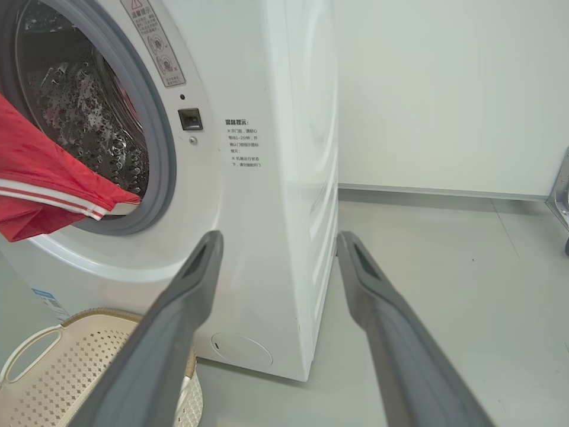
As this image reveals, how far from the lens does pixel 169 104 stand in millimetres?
302

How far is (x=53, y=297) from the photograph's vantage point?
0.577m

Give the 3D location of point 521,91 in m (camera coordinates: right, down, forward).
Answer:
(0.589, -0.304, 0.758)

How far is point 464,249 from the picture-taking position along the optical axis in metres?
0.819

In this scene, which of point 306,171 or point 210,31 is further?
point 306,171

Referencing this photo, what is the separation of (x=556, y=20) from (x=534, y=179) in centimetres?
39.9

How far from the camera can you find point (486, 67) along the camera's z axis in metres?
0.752

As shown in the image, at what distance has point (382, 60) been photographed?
804 mm

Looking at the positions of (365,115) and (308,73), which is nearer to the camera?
(308,73)

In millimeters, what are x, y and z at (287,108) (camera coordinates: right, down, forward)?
(1, -102, 288)

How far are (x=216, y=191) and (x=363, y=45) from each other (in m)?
0.685

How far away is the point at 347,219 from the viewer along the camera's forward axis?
1.001 m

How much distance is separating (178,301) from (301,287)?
34.8 cm

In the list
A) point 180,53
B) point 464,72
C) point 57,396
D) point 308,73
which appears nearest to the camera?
point 180,53

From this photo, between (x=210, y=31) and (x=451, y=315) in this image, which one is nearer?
(x=210, y=31)

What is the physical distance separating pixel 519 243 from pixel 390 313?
0.968 m

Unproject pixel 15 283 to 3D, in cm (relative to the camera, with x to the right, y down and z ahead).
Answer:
(-86.1, 22.0, 83.1)

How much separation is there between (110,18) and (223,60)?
0.415 feet

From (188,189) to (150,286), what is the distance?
199 millimetres

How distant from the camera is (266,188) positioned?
30.4 centimetres

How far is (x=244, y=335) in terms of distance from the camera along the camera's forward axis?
1.524ft

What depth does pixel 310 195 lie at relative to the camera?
0.439 metres

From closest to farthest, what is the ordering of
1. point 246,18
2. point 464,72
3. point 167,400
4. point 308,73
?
point 167,400 → point 246,18 → point 308,73 → point 464,72
